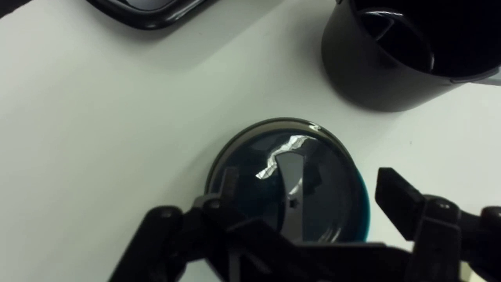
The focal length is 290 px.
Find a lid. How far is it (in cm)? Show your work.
Pixel: (298, 189)
Opposite edges: (229, 141), (368, 218)
Size in pixels = sqrt((368 - 229)^2 + (218 - 141)^2) = 159 px
True size ≈ 10.9 cm
Depth = focal length * true size / size in pixels = 290 * 10.9 / 159 = 19.9 cm
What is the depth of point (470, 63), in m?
0.211
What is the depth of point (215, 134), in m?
0.233
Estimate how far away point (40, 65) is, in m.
0.237
